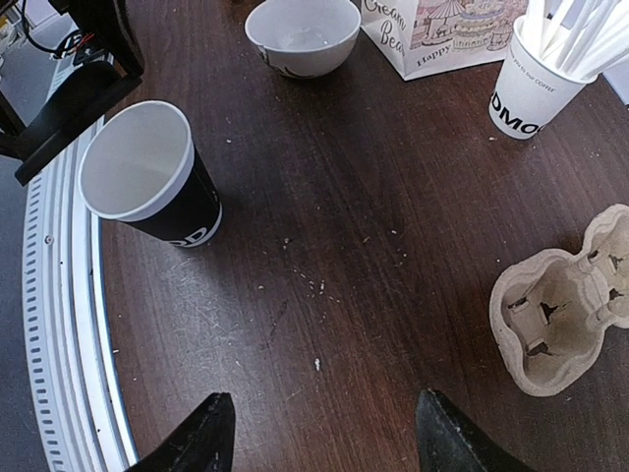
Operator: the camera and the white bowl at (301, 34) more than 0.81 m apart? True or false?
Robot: False.
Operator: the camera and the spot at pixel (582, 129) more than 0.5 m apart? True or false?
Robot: False.
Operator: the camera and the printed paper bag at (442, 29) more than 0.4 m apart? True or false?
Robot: False.
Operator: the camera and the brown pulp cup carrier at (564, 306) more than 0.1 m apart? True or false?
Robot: True.
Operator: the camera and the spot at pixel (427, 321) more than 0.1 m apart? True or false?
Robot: True.
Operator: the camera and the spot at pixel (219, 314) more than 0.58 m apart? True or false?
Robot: False.
